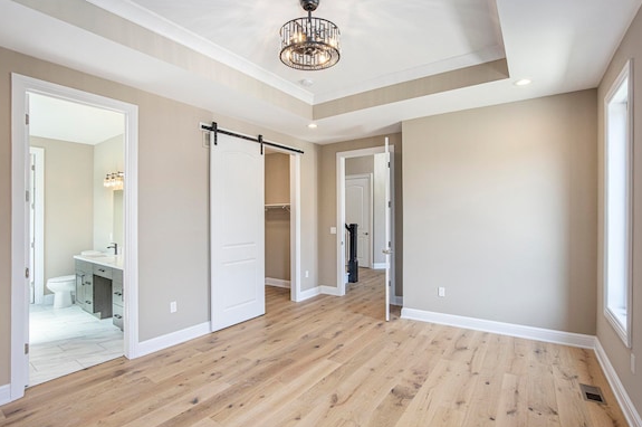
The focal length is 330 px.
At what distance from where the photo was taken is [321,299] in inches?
213

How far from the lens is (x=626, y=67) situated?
7.32 ft

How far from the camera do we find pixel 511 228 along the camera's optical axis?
145 inches

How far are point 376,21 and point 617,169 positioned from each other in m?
2.36

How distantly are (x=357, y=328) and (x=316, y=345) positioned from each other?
0.71m

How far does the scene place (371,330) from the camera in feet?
12.9

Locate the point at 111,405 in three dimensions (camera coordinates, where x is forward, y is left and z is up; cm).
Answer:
(238, 151, -137)

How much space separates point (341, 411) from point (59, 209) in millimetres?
5461

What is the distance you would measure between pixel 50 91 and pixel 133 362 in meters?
2.43

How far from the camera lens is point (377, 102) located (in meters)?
3.75

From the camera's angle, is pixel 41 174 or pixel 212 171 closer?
pixel 212 171

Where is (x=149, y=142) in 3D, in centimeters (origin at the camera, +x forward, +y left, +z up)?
(329, 171, 71)

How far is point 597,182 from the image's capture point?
10.7 ft

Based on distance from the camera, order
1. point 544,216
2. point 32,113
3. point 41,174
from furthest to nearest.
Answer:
point 41,174, point 32,113, point 544,216

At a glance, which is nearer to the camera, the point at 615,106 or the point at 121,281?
the point at 615,106

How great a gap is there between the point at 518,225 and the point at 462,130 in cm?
125

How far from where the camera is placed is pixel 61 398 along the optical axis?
2.45 meters

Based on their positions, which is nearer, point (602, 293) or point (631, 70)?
point (631, 70)

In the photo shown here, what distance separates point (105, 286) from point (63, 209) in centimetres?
180

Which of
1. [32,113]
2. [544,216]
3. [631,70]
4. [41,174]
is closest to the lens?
[631,70]

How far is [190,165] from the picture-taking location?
3675mm

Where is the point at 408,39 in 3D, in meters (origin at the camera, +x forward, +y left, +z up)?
(2.84, -0.75, 1.49)

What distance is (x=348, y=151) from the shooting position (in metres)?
5.48
